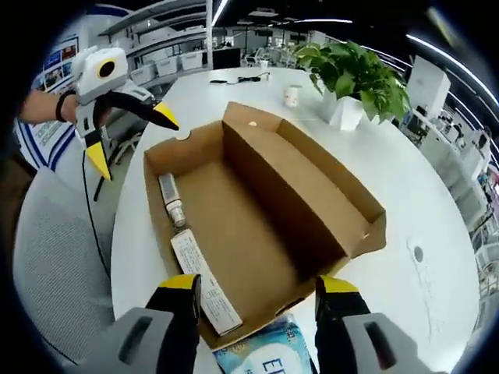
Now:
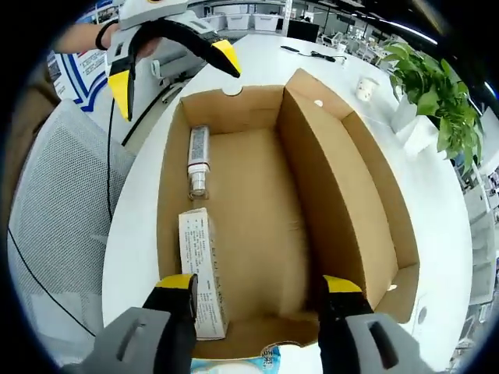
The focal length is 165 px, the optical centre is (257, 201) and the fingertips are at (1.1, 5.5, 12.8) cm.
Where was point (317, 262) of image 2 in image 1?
[293, 246]
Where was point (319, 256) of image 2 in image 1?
[292, 240]
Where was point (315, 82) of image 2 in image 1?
[246, 109]
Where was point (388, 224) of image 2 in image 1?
[345, 196]
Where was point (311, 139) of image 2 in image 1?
[255, 156]
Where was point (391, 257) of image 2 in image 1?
[358, 218]
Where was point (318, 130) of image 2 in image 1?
[258, 147]
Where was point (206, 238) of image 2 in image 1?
[197, 249]
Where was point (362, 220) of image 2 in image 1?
[321, 203]
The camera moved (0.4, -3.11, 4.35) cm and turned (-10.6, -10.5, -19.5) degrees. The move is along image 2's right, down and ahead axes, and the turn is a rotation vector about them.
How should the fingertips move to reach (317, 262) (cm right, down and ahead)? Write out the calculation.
Match in image 1: (293, 246)
Lens distortion: too large to triangulate
Depth ≈ 17.8 cm
Right of the camera ≈ 7.2 cm
Down from the camera ≈ 7.4 cm
Offset = (right, down, depth) - fingertips = (7.2, 7.4, 17.8) - (1.1, 5.5, 12.8) = (6.1, 1.9, 5.0) cm
If I closed now, would that point be between the fingertips? no
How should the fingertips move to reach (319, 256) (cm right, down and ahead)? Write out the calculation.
Match in image 1: (292, 240)
Lens distortion: too large to triangulate
Depth ≈ 17.6 cm
Right of the camera ≈ 7.3 cm
Down from the camera ≈ 6.5 cm
Offset = (right, down, depth) - fingertips = (7.3, 6.5, 17.6) - (1.1, 5.5, 12.8) = (6.2, 1.0, 4.8) cm
If I closed now, would that point be between the fingertips? no
